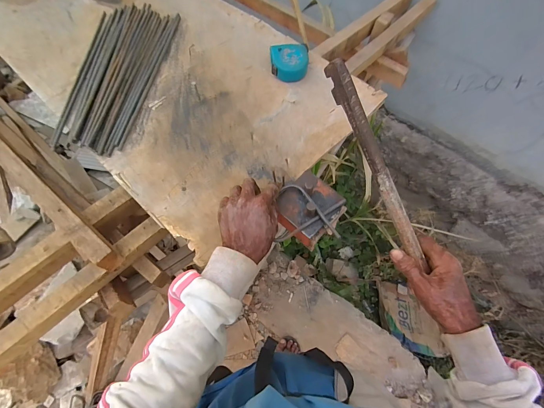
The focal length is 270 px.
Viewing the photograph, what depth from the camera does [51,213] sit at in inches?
19.02

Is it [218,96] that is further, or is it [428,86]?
[428,86]

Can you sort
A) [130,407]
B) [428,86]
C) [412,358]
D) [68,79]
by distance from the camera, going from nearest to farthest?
[130,407]
[68,79]
[428,86]
[412,358]

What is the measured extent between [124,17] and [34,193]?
0.471 m

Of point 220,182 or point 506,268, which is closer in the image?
point 220,182

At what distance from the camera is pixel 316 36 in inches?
34.12

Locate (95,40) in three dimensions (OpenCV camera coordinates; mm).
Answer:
(-406, -376, 630)

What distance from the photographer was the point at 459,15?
0.828m

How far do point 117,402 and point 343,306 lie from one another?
1229 millimetres

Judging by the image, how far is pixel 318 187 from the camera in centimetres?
48.7

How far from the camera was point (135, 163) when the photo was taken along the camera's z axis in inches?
20.29

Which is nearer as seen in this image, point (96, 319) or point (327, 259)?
point (96, 319)

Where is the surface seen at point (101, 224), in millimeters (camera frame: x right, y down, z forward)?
(-337, 41, 542)

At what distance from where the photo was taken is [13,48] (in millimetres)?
635

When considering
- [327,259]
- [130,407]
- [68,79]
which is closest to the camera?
[130,407]

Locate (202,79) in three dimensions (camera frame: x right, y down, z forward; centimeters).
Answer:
(-15.2, -27.2, 59.7)

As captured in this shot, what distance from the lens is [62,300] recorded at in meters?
0.468

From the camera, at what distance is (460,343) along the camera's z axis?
1.108 feet

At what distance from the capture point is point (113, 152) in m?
0.518

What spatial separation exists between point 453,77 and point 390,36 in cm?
38.8

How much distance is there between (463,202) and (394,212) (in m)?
1.120

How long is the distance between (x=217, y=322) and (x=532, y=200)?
1345 millimetres

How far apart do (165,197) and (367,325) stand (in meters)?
1.193
